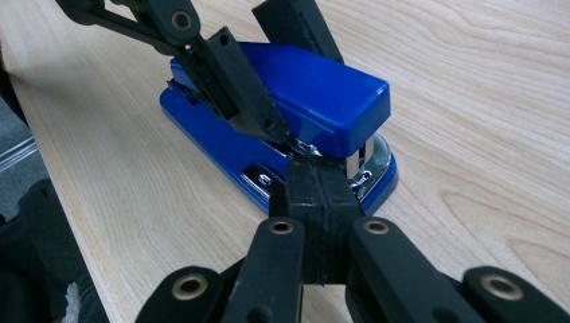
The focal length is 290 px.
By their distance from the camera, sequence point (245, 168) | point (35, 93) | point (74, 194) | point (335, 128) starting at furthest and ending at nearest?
point (35, 93), point (74, 194), point (245, 168), point (335, 128)

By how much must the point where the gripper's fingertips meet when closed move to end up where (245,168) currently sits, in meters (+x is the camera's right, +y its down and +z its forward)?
(-0.026, -0.003, 0.020)

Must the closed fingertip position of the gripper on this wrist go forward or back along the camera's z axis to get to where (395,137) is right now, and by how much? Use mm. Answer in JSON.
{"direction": "forward", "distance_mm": 31}

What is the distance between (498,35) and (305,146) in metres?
0.162

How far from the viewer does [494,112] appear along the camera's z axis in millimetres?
143

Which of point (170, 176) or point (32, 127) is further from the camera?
point (32, 127)

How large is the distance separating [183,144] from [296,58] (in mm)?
91

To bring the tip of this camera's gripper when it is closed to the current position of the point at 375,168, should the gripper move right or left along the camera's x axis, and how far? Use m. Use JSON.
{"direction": "right", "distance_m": 0.026}

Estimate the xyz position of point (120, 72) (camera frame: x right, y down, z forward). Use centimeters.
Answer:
(-11.9, -6.4, 21.0)

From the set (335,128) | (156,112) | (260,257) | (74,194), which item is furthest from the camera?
(156,112)

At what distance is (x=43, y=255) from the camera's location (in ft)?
0.682

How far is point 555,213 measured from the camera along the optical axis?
11.2 centimetres

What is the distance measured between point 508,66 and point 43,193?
13.82 inches

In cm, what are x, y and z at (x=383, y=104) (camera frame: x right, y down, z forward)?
(2.6, -1.5, 7.6)

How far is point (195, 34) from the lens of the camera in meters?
0.077

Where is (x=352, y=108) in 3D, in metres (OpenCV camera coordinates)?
(0.017, -0.013, 0.073)

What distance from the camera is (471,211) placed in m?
0.117

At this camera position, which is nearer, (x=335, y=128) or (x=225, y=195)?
(x=335, y=128)

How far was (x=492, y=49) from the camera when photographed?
168mm

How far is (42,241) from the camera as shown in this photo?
213 millimetres

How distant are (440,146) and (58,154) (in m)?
0.209

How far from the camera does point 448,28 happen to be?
185 millimetres

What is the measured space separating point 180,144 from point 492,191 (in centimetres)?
15.1

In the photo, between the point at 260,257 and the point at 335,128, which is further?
the point at 335,128

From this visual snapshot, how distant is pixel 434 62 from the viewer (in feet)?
0.553

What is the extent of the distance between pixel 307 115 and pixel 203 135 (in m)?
0.084

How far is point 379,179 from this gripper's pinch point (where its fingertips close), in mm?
28
